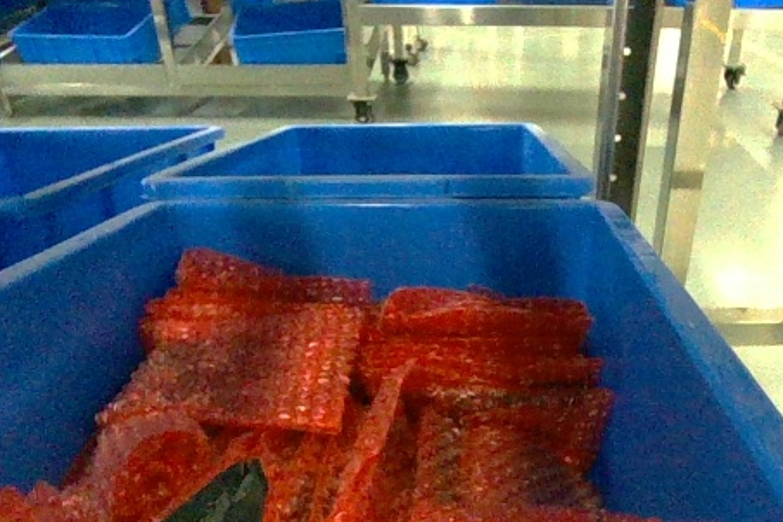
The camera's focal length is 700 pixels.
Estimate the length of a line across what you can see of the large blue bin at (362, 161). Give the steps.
Actual size ≈ 34.7 cm
Edges: (190, 161), (576, 161)
Apparent size = 576 - 190 = 386 px
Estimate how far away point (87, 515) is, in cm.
28.3
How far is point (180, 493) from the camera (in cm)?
31.1
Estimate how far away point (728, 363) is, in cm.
26.6
